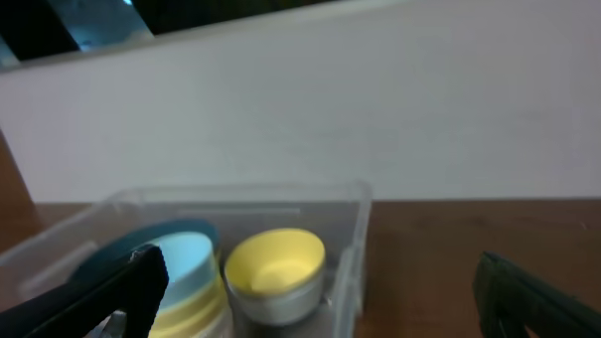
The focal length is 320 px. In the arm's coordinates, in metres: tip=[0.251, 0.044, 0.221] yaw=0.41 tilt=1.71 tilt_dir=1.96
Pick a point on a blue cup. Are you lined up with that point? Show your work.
Blue cup: at (184, 258)
Where the gripper would land, going straight down: below the picture
Error right in the picture ≈ -0.126 m
Error up in the picture ≈ 0.151 m
Picture right, in the arm's axes = (cos(yaw), sin(yaw)) = (cos(0.41), sin(0.41)) = (0.917, 0.399)
Picture up, in the arm's axes = (-sin(yaw), cos(yaw)) = (-0.399, 0.917)
Move = error right × picture right + error up × picture up = -0.126 × (0.917, 0.399) + 0.151 × (-0.399, 0.917) = (-0.176, 0.088) m
Goal = tip + move = (0.251, 0.044) + (-0.176, 0.088) = (0.075, 0.132) m
Distance to move = √((-0.176)² + 0.088²) = 0.197 m
Lined up (within 0.02 m)? 0.197 ≥ 0.02, so no
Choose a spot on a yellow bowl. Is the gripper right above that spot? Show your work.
Yellow bowl: at (275, 263)
Where the gripper would land, going straight down: below the picture
Error right in the picture ≈ -0.093 m
Error up in the picture ≈ 0.293 m
Picture right, in the arm's axes = (cos(yaw), sin(yaw)) = (cos(0.41), sin(0.41)) = (0.917, 0.399)
Picture up, in the arm's axes = (-sin(yaw), cos(yaw)) = (-0.399, 0.917)
Move = error right × picture right + error up × picture up = -0.093 × (0.917, 0.399) + 0.293 × (-0.399, 0.917) = (-0.202, 0.232) m
Goal = tip + move = (0.251, 0.044) + (-0.202, 0.232) = (0.049, 0.276) m
Distance to move = √((-0.202)² + 0.232²) = 0.308 m
Lined up (within 0.02 m)? 0.308 ≥ 0.02, so no
